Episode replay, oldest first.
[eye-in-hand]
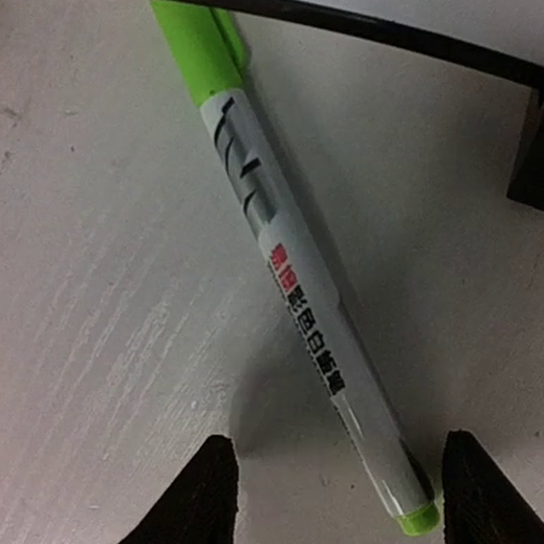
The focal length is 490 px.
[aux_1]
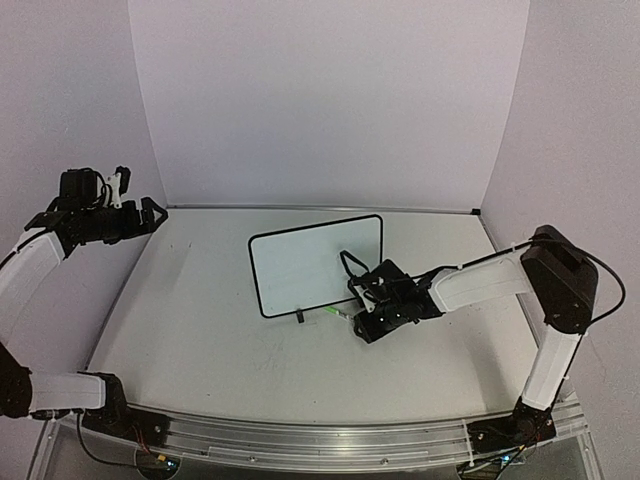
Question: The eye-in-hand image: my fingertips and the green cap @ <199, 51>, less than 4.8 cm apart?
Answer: no

